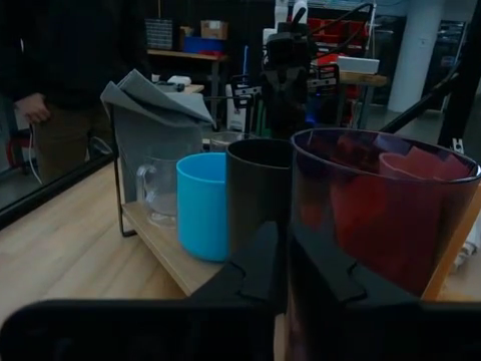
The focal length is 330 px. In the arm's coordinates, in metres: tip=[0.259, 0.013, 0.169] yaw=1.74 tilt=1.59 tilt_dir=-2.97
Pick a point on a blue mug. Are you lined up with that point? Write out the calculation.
Blue mug: at (201, 205)
Where the gripper would land if it went straight down: below the picture
Offset right in the picture ≈ -0.057 m
Offset up in the picture ≈ 0.175 m
Picture right, in the arm's axes = (cos(yaw), sin(yaw)) = (cos(1.74), sin(1.74)) = (-0.168, 0.986)
Picture up, in the arm's axes = (-sin(yaw), cos(yaw)) = (-0.986, -0.168)
Move = offset right × picture right + offset up × picture up = -0.057 × (-0.168, 0.986) + 0.175 × (-0.986, -0.168) = (-0.163, -0.086) m
New position = tip + move = (0.259, 0.013) + (-0.163, -0.086) = (0.096, -0.073) m
Distance to move = √((-0.163)² + (-0.086)²) = 0.184 m
Lined up (within 0.02 m)? 0.184 ≥ 0.02, so no
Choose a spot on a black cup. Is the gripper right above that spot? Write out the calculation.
Black cup: at (249, 185)
Where the gripper would land if it went straight down: below the picture
Offset right in the picture ≈ -0.016 m
Offset up in the picture ≈ 0.115 m
Picture right, in the arm's axes = (cos(yaw), sin(yaw)) = (cos(1.74), sin(1.74)) = (-0.168, 0.986)
Picture up, in the arm's axes = (-sin(yaw), cos(yaw)) = (-0.986, -0.168)
Move = offset right × picture right + offset up × picture up = -0.016 × (-0.168, 0.986) + 0.115 × (-0.986, -0.168) = (-0.111, -0.035) m
New position = tip + move = (0.259, 0.013) + (-0.111, -0.035) = (0.148, -0.022) m
Distance to move = √((-0.111)² + (-0.035)²) = 0.116 m
Lined up (within 0.02 m)? 0.116 ≥ 0.02, so no
